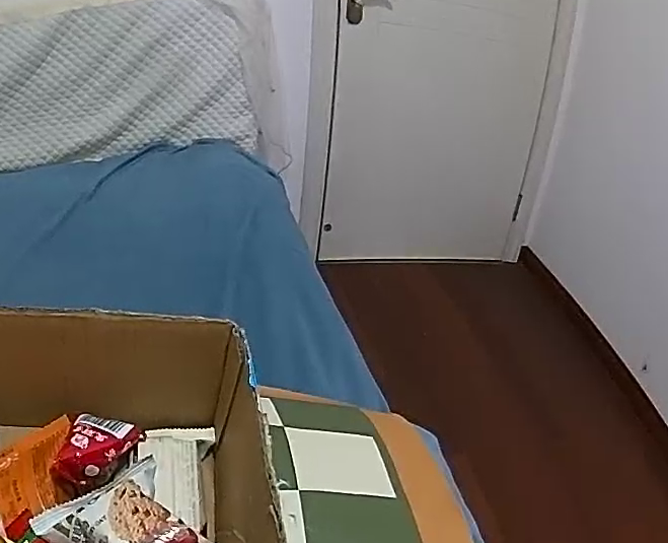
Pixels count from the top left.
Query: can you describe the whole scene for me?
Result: an open cardboard box holding a few colourful packets sits at the lower left, next to some green, white and orange checked fabric. behind it is a bed with a blue cover and a pale quilted cloth over the headboard. to the right there's a dark reddish-brown wooden floor, a closed white door and a plain pale wall.
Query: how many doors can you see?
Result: just one
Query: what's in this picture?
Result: a bedroom with a cardboard box of packaged snacks in front of a bed, and a closed door in the background.
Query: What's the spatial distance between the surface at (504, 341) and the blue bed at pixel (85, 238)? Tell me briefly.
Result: roughly 4.5 feet
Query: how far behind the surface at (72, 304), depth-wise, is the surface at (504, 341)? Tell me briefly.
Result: About 3.2 feet further away.
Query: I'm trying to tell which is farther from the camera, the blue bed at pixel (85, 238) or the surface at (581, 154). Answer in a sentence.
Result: I'd go with the surface at (581, 154).
